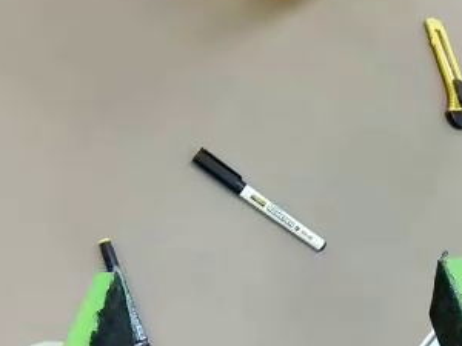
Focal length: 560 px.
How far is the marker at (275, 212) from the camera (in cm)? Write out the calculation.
Actual size ≈ 13.6 cm
Edges: (197, 154), (323, 248)
Size in the image = √((323 − 197)² + (248 − 154)²) = 157 px
Depth = focal length × actual size ÷ size in the image = 560 × 13.6 ÷ 157 = 48.5 cm
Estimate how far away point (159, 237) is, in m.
0.436
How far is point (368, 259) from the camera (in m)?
0.487
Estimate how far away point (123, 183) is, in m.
0.447
